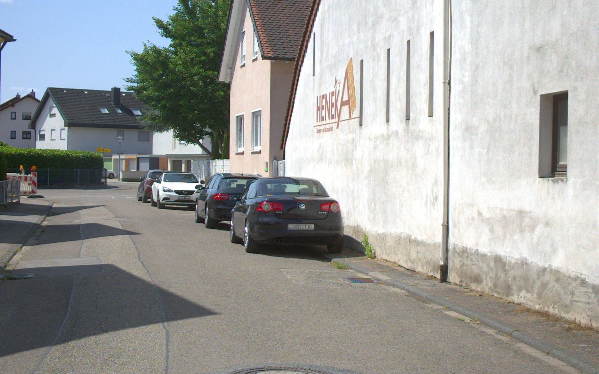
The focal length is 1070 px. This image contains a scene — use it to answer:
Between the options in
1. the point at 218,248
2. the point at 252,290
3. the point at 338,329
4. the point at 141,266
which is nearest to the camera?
the point at 338,329

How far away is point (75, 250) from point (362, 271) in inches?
225

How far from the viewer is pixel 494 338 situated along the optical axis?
10.2 meters

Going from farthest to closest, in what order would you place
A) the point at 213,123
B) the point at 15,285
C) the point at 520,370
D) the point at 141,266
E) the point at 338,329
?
the point at 213,123 → the point at 141,266 → the point at 15,285 → the point at 338,329 → the point at 520,370

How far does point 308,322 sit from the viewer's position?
34.5ft

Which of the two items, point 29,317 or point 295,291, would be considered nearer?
point 29,317

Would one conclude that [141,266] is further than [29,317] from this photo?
Yes

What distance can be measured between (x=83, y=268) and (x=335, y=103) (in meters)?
8.69

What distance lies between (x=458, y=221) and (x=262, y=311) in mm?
4282

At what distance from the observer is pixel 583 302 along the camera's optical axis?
416 inches

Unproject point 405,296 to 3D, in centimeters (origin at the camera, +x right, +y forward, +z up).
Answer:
(135, 1345, -142)

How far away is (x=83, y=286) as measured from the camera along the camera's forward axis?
13971 mm

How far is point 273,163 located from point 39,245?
14.0 meters

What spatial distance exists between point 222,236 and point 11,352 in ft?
47.7

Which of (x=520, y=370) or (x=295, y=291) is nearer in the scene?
(x=520, y=370)

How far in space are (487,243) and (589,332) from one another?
10.4 feet

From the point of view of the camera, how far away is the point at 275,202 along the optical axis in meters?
19.1

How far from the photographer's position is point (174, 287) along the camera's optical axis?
13.5 metres

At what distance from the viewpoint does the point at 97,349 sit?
351 inches

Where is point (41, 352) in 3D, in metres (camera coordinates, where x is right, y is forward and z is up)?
(-2.19, 9.12, -1.43)

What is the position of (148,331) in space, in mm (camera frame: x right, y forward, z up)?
(-1375, 9856, -1362)

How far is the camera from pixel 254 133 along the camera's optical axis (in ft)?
125

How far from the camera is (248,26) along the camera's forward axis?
39514 mm
